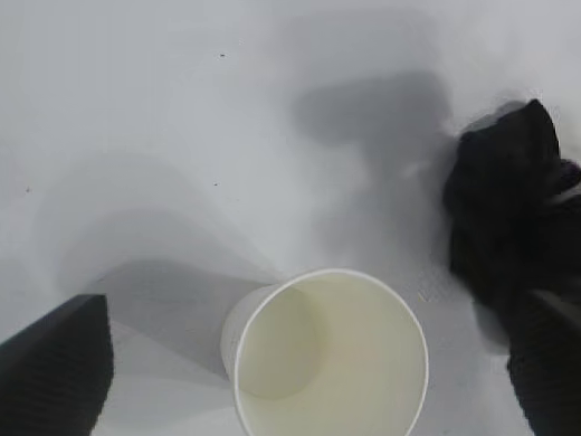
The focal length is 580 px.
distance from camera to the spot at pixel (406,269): 28 centimetres
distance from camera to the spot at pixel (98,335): 12 centimetres
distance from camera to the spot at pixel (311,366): 27 centimetres
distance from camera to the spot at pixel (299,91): 27 centimetres
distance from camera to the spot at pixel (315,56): 28 centimetres
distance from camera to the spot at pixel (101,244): 24 centimetres
